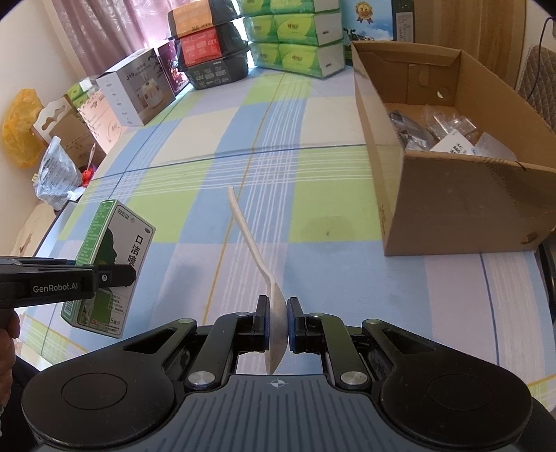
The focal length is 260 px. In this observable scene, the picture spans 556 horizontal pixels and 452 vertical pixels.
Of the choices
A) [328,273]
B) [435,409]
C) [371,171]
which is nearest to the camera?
[435,409]

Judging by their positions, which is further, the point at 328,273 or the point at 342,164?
the point at 342,164

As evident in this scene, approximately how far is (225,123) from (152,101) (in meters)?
0.280

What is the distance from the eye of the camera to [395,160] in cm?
17.4

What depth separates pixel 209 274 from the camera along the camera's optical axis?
286 mm

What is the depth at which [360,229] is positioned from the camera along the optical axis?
0.279 meters

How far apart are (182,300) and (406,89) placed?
0.497 m

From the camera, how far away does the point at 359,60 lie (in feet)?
0.851

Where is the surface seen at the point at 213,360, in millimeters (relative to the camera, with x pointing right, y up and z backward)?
(-17, -32, -63)

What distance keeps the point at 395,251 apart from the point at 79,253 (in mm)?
299

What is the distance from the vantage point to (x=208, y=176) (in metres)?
0.391

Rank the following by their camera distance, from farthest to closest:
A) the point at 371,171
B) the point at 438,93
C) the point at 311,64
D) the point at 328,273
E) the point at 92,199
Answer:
the point at 311,64
the point at 92,199
the point at 438,93
the point at 371,171
the point at 328,273

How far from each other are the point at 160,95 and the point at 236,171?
0.429 metres

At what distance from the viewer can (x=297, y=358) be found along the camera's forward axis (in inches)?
8.39

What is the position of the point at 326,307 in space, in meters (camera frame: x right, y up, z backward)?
(0.047, -0.063, -0.237)

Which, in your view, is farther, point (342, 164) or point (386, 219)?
point (342, 164)

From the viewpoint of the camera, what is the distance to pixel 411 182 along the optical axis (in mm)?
168

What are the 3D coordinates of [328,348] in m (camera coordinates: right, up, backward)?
(0.015, -0.032, -0.071)

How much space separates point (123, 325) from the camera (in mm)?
195

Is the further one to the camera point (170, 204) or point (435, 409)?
point (170, 204)

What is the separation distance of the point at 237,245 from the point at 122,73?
54.2cm

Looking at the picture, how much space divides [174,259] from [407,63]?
0.487 metres

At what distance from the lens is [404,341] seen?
0.074 metres
